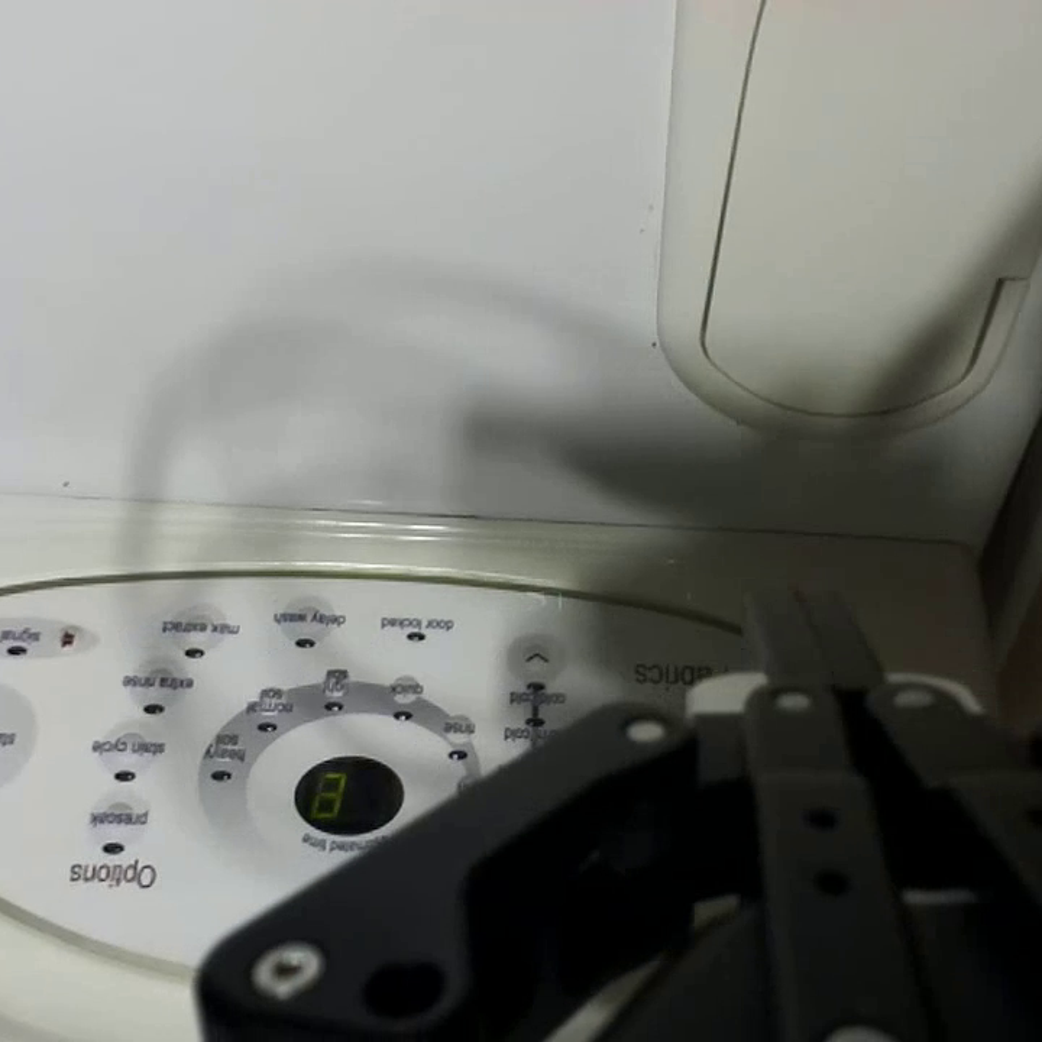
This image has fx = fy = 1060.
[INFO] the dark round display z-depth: 35 cm.
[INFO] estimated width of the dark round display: 4 cm.
